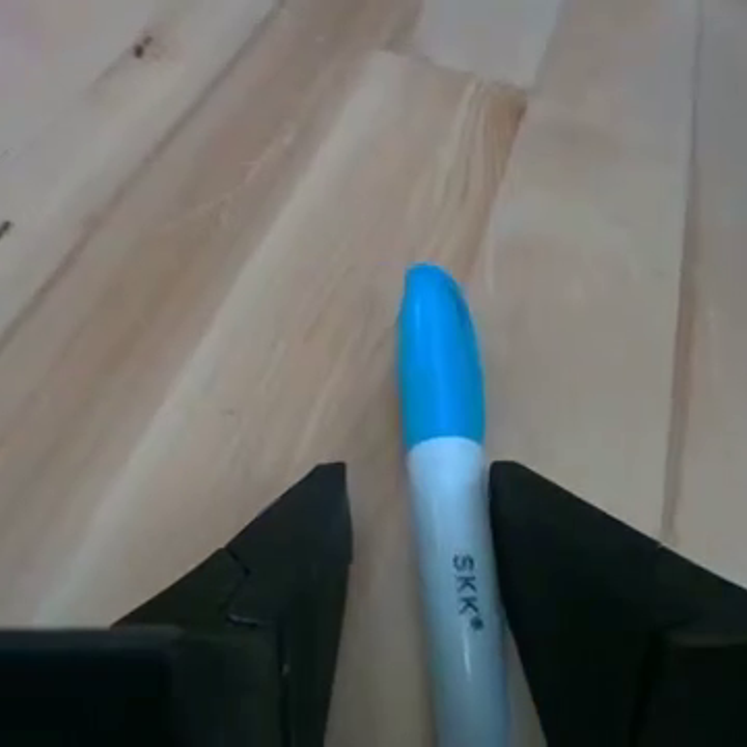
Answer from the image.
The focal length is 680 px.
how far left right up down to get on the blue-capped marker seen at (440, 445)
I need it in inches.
0.1 in to the right and 0.5 in up.
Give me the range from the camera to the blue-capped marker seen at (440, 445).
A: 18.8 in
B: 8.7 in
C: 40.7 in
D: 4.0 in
D
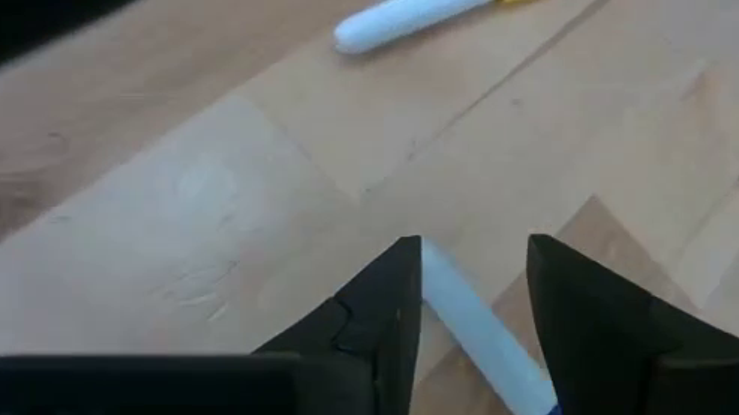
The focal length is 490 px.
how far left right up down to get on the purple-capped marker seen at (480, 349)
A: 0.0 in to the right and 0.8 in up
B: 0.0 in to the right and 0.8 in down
B
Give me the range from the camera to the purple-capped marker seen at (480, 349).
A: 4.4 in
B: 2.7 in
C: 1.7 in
A
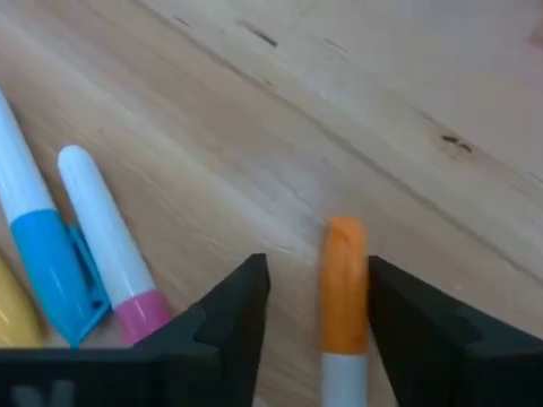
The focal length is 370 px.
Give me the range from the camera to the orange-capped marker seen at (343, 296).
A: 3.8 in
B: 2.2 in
A
